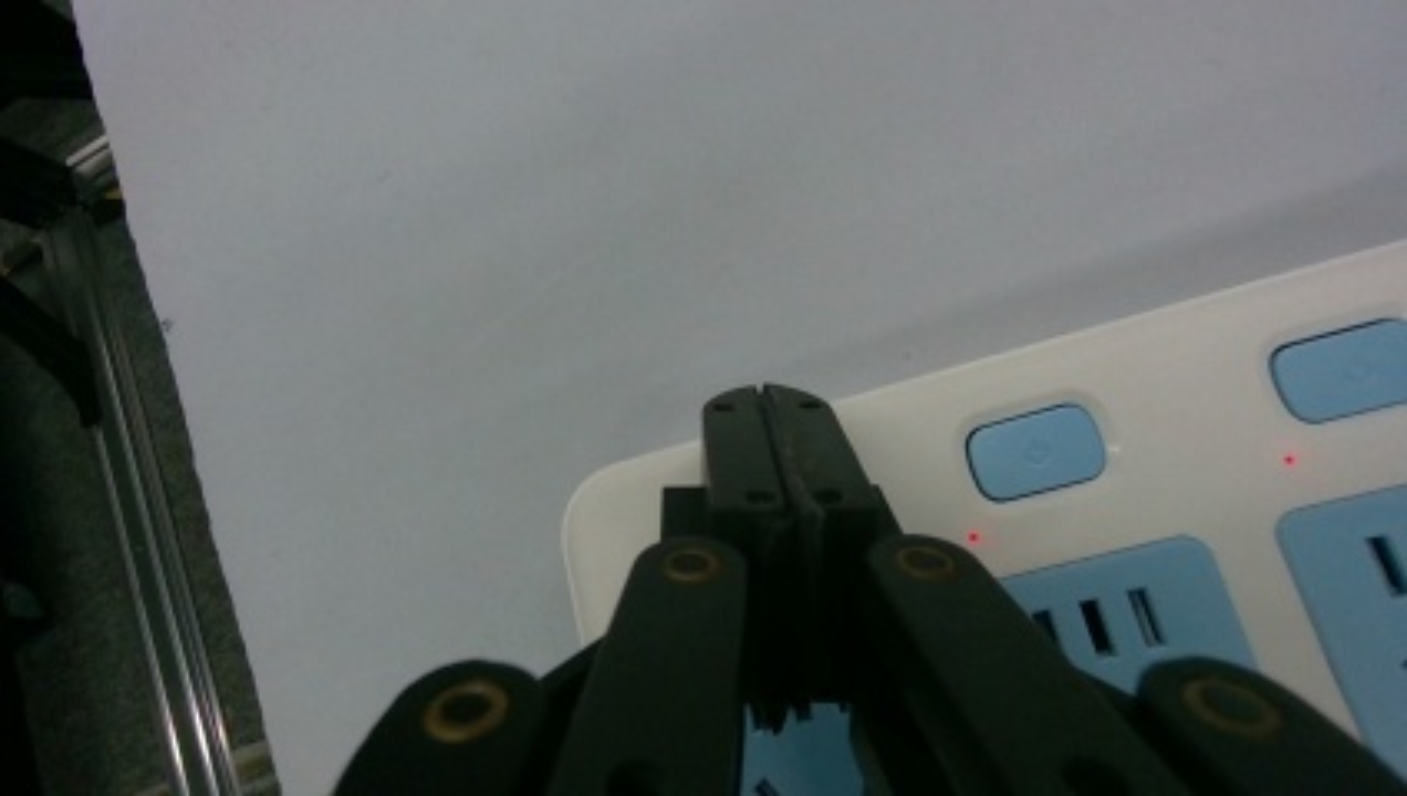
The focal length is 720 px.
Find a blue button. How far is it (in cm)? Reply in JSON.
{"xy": [1036, 452], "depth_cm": 10.4}
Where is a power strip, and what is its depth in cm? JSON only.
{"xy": [1189, 422], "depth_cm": 10.0}
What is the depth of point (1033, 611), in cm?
10.0
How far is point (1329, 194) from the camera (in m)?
0.13
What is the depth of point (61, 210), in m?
1.21
